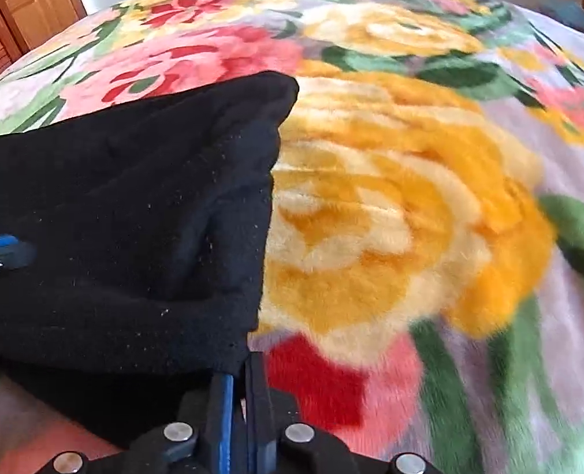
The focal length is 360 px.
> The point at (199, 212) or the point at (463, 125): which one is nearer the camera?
the point at (199, 212)
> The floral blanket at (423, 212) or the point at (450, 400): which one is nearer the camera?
the point at (450, 400)
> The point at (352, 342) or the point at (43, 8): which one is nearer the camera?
the point at (352, 342)
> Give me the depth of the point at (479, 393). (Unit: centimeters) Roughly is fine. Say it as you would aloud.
sixteen centimetres
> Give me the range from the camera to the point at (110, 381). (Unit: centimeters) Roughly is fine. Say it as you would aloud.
sixteen centimetres
